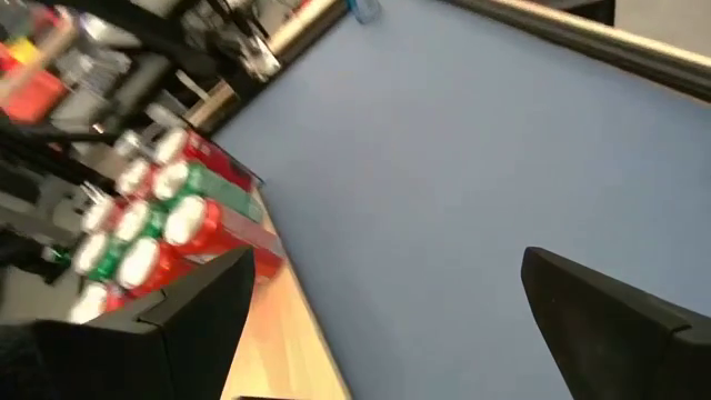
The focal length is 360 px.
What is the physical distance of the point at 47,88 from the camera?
1998mm

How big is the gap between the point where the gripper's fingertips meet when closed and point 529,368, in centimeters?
26.0

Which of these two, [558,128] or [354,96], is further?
[354,96]

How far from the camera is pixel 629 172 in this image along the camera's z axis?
1.086ft

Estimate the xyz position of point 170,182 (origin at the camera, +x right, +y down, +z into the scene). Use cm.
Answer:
(-21.7, -2.0, 40.9)

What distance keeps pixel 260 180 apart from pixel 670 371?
58.3 cm

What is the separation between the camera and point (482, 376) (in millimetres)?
313

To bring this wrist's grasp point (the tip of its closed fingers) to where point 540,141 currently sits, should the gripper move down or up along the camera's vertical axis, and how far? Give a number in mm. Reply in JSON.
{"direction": "up", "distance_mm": 83}

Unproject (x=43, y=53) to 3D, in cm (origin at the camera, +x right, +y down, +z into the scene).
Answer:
(-155.3, -71.9, 174.4)

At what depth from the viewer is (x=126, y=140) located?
2.046 feet

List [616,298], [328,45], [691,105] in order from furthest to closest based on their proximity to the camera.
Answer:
[328,45], [691,105], [616,298]

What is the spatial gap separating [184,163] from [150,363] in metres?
0.398

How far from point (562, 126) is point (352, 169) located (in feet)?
0.877

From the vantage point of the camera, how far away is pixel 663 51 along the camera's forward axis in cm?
35.2

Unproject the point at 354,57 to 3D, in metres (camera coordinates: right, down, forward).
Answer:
(-0.010, -0.261, 0.654)

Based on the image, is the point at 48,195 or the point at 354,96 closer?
the point at 354,96

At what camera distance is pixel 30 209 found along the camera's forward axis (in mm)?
2270

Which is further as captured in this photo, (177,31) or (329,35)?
(329,35)

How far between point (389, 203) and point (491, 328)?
18.9 cm

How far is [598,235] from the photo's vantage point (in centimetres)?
32.0

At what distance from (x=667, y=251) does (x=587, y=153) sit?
0.115 meters

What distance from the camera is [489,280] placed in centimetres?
35.0

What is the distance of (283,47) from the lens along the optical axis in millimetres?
785

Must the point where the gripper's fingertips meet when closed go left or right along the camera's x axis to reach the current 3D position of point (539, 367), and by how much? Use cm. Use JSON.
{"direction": "right", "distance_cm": 13.8}

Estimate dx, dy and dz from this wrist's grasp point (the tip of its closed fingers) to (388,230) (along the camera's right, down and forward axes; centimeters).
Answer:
(2.3, 1.8, 32.7)

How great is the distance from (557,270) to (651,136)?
13.51 inches

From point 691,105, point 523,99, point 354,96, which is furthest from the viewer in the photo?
point 354,96
